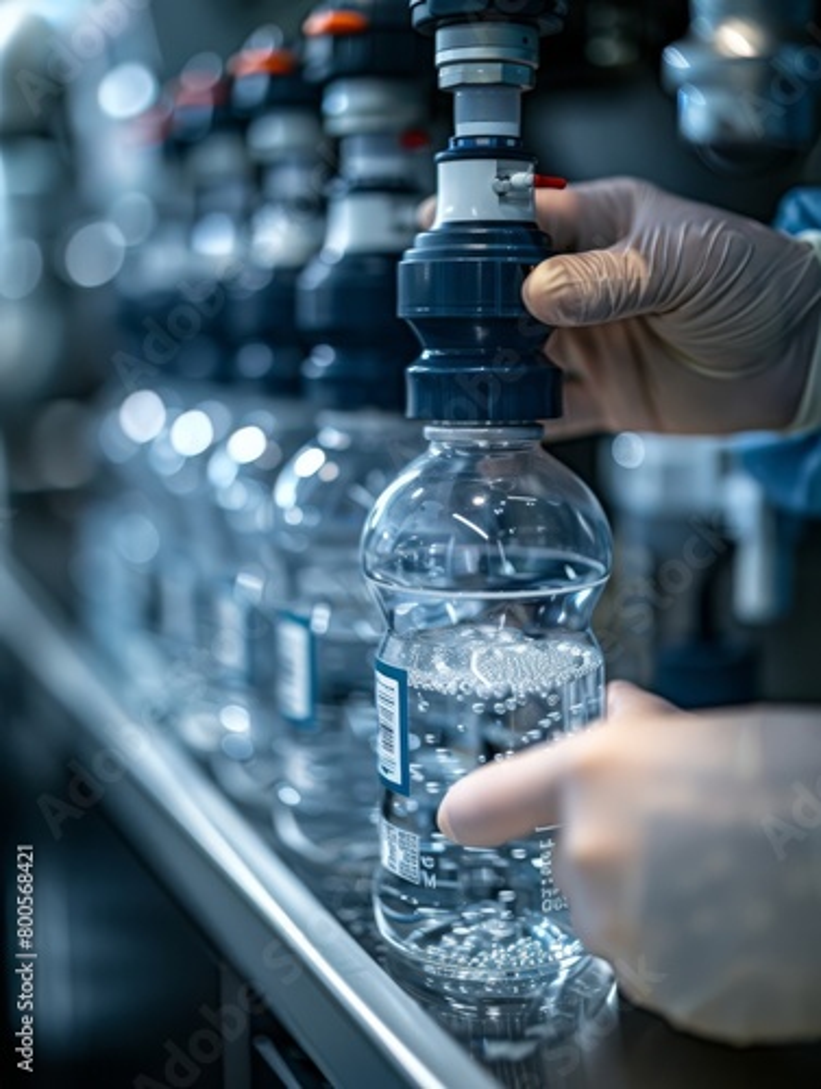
In person, which is bigger, the plastic water bottle at 478,695 or the bottle neck at 482,436? -> plastic water bottle
Determine whether the silver fitting at 486,55 or the bottle base at 484,959 is larger by longest dimension. -> bottle base
How wide does the plastic water bottle at 478,695 measure? (Unit: millimeters) Digits only. -> 69
